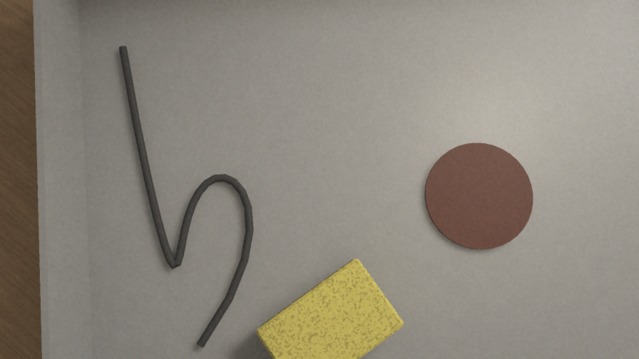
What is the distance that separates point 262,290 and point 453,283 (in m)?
0.159

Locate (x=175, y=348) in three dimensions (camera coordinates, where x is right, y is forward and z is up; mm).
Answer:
(-117, 445, -138)

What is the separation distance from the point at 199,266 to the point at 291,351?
10.8cm

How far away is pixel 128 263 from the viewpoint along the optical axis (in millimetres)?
456

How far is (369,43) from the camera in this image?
0.490 metres

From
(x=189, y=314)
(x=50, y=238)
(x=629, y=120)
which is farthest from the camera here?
(x=629, y=120)

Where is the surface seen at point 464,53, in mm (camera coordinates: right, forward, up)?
(131, 490, 114)

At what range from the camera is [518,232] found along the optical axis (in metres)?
0.460

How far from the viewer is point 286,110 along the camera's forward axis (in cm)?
47.9

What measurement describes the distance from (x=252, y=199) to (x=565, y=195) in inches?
10.58

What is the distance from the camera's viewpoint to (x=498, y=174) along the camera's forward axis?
0.468 meters

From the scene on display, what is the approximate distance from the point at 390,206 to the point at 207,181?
0.157 metres

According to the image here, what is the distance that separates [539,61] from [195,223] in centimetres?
33.7

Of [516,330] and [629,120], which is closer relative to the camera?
[516,330]

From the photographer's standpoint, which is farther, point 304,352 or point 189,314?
point 189,314

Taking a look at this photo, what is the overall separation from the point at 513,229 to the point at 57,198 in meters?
0.366

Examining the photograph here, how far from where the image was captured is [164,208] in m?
0.464

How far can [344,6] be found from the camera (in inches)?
19.53

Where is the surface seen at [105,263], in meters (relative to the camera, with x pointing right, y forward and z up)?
(-0.179, 0.456, -0.070)

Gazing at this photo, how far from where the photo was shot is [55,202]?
0.408 metres

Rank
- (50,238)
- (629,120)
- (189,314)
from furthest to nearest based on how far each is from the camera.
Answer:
(629,120)
(189,314)
(50,238)

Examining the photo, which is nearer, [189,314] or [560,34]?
[189,314]

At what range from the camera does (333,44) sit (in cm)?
49.0
